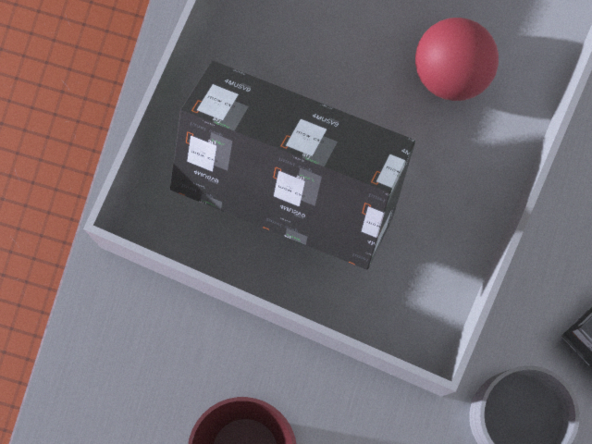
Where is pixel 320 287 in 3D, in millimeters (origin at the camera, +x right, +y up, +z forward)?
(20, -53, 1368)

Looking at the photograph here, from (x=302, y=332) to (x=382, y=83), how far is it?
0.220 metres

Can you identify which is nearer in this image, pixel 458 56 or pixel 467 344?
pixel 467 344

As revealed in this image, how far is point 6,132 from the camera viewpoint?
2.008 m

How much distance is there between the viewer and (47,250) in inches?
78.33

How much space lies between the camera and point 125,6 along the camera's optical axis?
202.9cm

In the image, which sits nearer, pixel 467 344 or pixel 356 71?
pixel 467 344

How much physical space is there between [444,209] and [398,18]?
0.164 metres

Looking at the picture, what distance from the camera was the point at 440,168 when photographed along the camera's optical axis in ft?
4.533

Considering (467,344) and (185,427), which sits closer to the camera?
(467,344)

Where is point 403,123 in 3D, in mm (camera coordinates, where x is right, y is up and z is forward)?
(88, 81, 1386)

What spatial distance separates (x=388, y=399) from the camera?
4.461ft

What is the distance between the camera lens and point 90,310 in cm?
136.8

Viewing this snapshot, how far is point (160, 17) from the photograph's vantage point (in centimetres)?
140.1

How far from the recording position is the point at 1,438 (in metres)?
1.960

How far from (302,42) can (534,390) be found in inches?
13.41

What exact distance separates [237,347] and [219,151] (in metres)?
0.192

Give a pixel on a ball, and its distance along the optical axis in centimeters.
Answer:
[457,59], 132.7 centimeters
